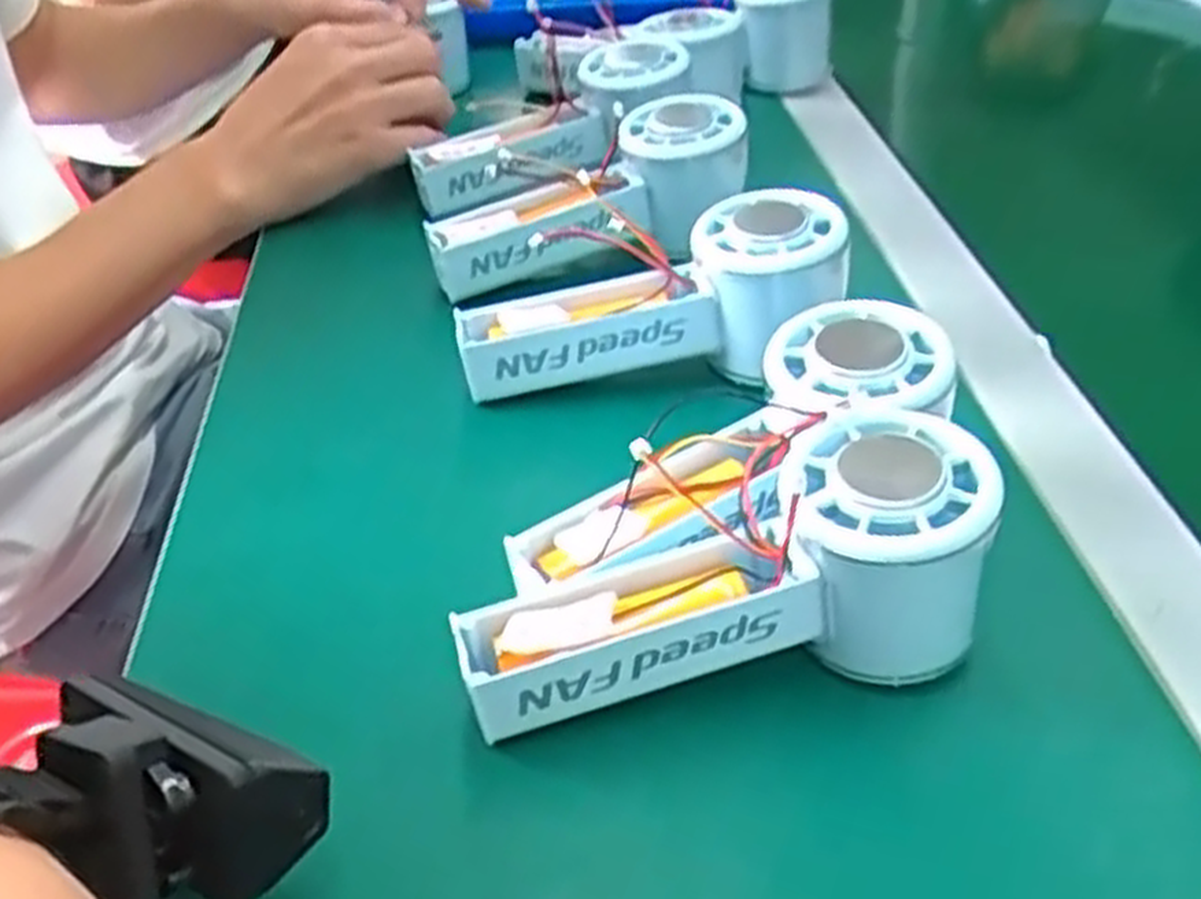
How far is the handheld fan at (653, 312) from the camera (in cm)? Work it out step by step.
Edges: (470, 396), (850, 238)
Real size ~ 15.8 cm
Size in pixels = sqrt((850 - 470)**2 + (396 - 238)**2) = 412 px
Focal length ~ 1100 px
Distance from the camera = focal length * real size / size in pixels = 1100 * 15.8 / 412 = 42.2 cm
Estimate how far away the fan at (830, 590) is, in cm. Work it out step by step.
Edges: (451, 617), (993, 542)
Real size ~ 15.2 cm
Size in pixels = sqrt((993 - 451)**2 + (617 - 542)**2) = 547 px
Distance from the camera = focal length * real size / size in pixels = 1100 * 15.2 / 547 = 30.6 cm
